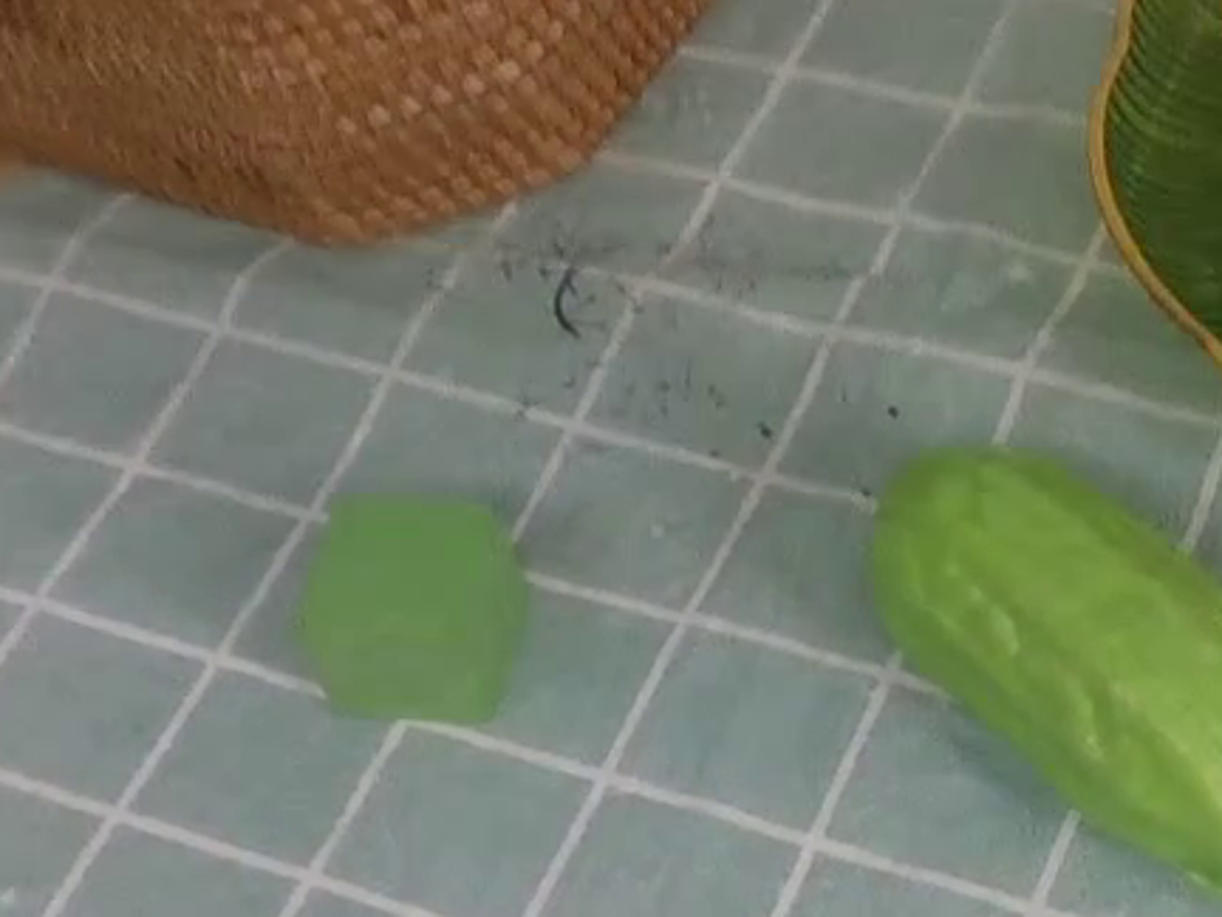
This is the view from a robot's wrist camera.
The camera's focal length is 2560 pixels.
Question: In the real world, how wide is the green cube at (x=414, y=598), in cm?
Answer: Looks like 4.5 centimetres.

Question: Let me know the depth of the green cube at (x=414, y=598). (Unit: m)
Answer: About 0.519 metres.

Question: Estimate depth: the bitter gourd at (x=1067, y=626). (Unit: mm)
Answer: Roughly 486 millimetres from the viewpoint.

